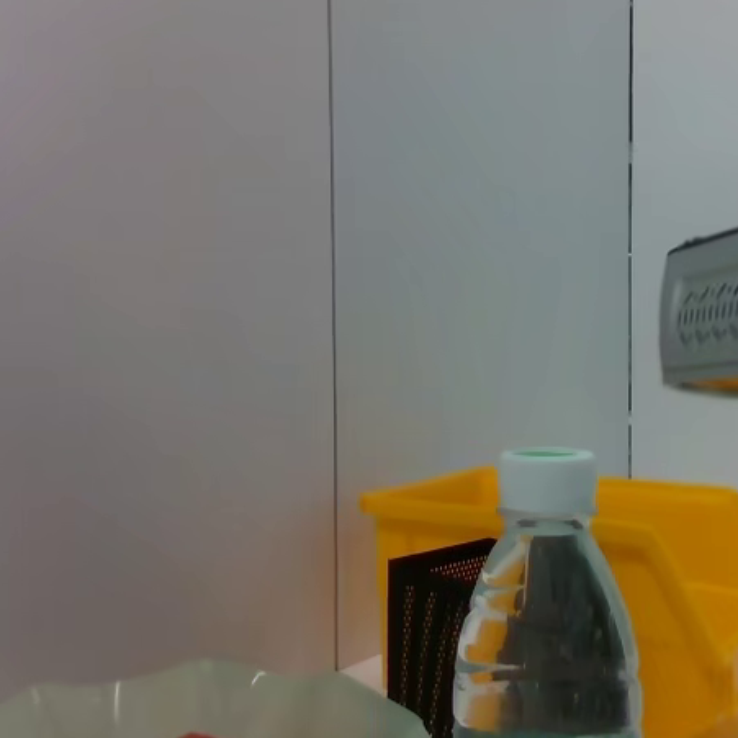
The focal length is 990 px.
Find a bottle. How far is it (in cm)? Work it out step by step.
Pixel: (547, 681)
Edge pixels: (472, 601), (622, 601)
Apparent size = 622 − 472 = 150 px
Physical size ≈ 4.8 cm
Distance = focal length × physical size ÷ apparent size = 990 × 4.8 ÷ 150 = 31.7 cm
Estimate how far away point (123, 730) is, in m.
0.45
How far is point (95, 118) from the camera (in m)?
0.51
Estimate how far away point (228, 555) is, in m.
0.58
